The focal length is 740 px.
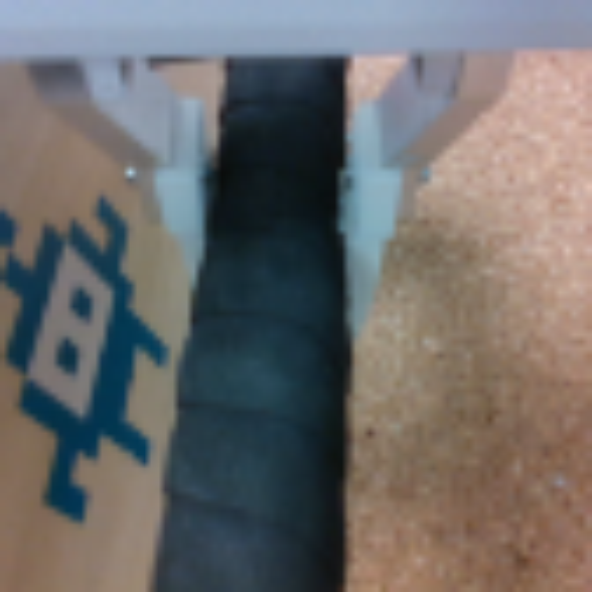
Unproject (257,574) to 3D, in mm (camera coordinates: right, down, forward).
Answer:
(-7, 40, 108)

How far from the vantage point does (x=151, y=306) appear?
20.3 cm

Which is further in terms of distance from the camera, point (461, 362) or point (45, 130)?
point (461, 362)

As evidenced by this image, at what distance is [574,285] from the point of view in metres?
0.290

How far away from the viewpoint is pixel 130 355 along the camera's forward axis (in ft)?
0.627

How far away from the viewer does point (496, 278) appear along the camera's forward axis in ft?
0.998

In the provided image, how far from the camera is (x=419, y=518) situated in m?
0.259

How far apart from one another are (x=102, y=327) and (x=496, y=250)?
18.6 centimetres

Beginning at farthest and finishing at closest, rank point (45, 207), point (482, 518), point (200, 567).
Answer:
point (482, 518), point (45, 207), point (200, 567)

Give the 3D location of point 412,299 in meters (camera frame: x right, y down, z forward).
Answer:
(0.045, 0.001, 0.305)

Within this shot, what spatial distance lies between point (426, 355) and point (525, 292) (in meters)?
0.047

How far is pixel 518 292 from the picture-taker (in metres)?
0.298

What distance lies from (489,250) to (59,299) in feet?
0.646

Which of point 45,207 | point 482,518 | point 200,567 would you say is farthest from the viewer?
point 482,518

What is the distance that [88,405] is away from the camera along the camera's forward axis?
0.571 ft

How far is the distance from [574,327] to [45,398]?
198mm

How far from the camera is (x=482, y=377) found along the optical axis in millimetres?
281

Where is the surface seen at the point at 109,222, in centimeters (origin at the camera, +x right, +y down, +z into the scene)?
(-4.9, -1.9, 18.7)

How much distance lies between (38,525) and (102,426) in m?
0.028

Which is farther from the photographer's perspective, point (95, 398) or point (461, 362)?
point (461, 362)

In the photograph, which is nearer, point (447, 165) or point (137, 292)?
point (137, 292)

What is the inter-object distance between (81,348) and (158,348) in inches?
1.26

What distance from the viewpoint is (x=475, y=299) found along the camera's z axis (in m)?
0.301
